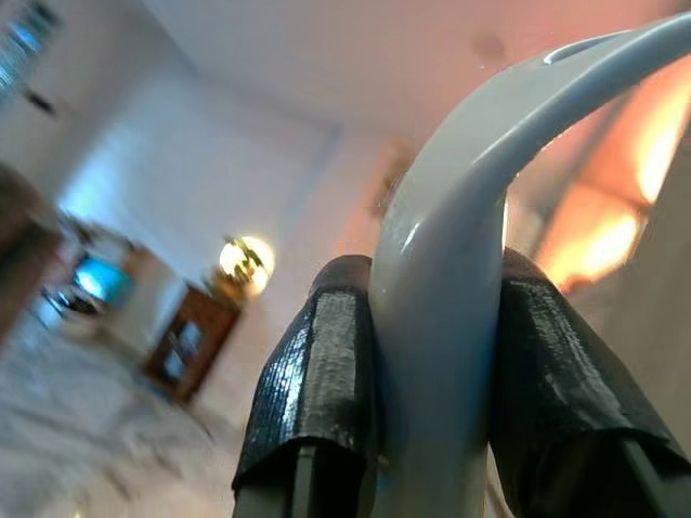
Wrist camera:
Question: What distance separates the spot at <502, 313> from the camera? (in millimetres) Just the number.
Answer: 70

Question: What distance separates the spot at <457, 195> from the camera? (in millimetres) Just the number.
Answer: 60

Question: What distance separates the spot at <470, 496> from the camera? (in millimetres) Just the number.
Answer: 77

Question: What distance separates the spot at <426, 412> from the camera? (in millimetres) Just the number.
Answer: 71

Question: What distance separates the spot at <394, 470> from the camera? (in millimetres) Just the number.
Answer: 77

